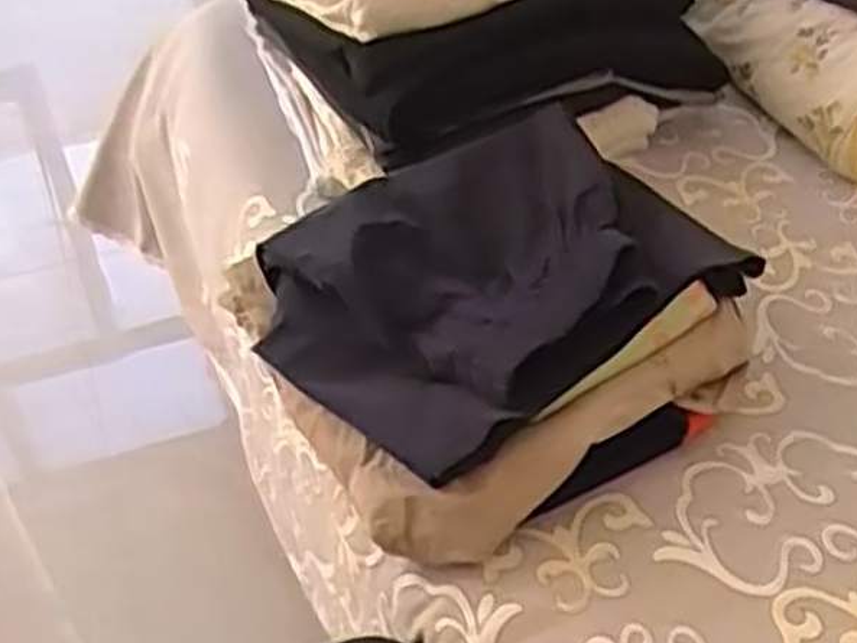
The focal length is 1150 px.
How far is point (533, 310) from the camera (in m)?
0.704
